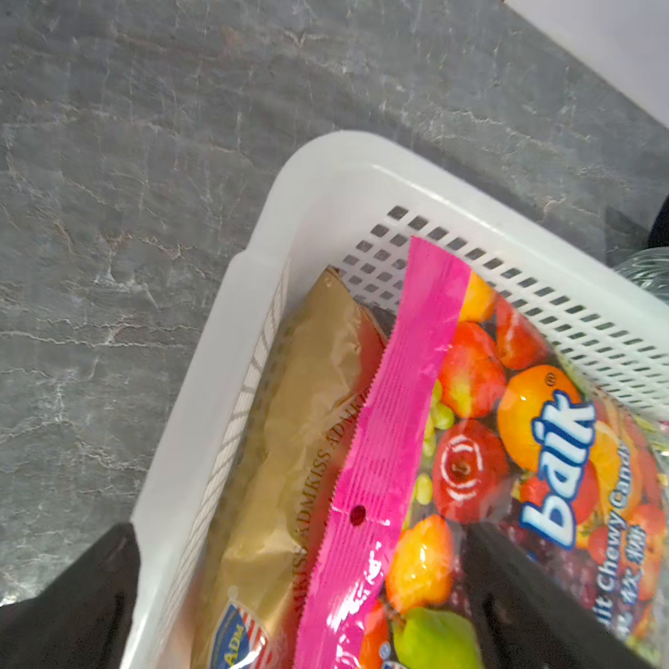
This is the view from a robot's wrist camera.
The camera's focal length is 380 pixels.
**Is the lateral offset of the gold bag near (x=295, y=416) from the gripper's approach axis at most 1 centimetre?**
No.

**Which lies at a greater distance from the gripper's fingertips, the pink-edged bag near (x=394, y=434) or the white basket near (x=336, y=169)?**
The white basket.

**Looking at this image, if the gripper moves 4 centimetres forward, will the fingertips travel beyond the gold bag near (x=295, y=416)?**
No.

